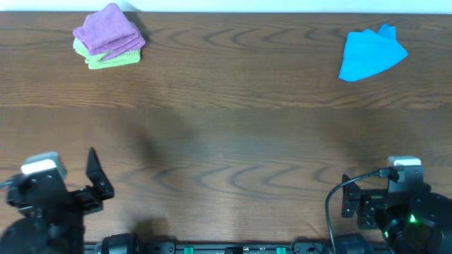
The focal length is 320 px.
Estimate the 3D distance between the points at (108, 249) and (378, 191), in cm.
54.1
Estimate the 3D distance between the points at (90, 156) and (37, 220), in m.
0.16
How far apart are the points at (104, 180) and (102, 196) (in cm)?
4.1
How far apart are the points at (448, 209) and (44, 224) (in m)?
0.48
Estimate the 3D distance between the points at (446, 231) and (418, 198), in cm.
5.4
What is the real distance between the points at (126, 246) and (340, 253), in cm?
44.9
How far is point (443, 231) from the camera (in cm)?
37.3
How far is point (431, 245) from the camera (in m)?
0.40
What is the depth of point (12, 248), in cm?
34.6
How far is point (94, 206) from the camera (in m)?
0.49
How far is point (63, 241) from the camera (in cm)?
38.9
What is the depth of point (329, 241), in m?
0.73
